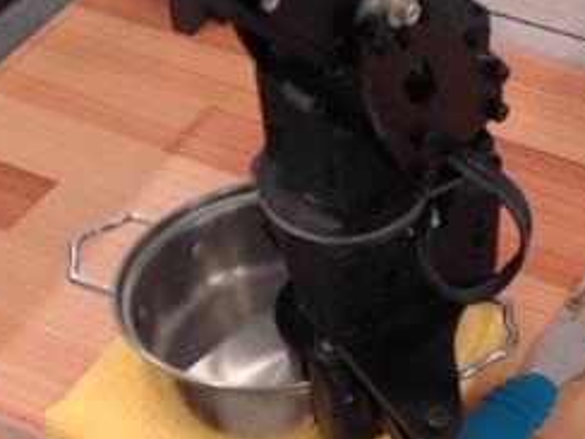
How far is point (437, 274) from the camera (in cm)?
35.8
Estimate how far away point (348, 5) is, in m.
0.26
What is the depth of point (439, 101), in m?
0.30
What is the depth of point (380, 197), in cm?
32.0
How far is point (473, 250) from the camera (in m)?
0.36
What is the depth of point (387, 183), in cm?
31.9
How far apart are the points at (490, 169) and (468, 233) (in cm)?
2.1
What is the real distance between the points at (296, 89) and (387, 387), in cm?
8.4
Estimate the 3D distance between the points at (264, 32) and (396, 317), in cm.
12.6
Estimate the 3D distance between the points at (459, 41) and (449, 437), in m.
0.10
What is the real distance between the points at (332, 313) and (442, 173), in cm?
4.5
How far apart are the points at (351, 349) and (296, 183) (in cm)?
5.0
